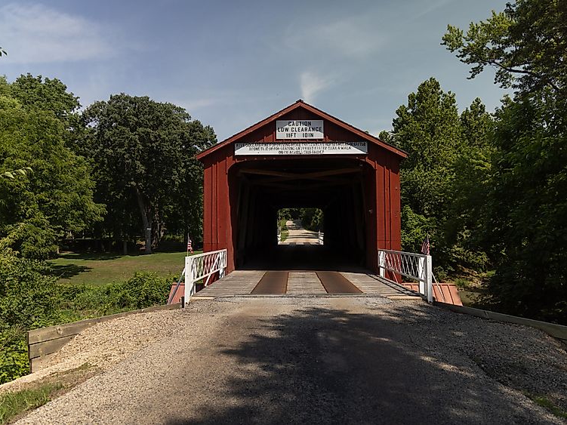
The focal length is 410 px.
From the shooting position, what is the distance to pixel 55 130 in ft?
77.0

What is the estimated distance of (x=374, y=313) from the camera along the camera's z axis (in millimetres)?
7394

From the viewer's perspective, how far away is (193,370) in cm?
457

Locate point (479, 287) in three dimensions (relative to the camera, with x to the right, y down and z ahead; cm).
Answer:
(902, 348, 1878)

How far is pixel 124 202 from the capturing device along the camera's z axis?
119 feet

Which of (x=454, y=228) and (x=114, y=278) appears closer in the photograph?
(x=454, y=228)

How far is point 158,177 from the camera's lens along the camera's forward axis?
33.3m

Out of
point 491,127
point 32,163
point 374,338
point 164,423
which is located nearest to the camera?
point 164,423

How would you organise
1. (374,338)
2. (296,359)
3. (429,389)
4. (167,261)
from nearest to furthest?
(429,389)
(296,359)
(374,338)
(167,261)

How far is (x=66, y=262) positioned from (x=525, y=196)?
31282 millimetres

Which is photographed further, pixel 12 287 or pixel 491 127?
pixel 491 127

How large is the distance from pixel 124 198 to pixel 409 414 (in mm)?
36305

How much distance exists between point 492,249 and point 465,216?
327cm

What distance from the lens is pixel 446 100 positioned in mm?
29630

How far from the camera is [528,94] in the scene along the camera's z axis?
1227 cm

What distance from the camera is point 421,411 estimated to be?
11.5 ft

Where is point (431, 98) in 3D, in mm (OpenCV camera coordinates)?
(10608, -8170, 29186)

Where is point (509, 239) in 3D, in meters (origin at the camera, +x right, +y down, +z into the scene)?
(6.41, 0.77, 11.51)

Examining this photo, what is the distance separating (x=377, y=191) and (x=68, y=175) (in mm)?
18316

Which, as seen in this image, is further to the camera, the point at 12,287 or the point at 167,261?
the point at 167,261

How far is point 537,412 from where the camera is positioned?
3.55 meters

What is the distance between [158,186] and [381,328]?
30.4 metres

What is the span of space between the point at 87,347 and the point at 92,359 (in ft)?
2.37
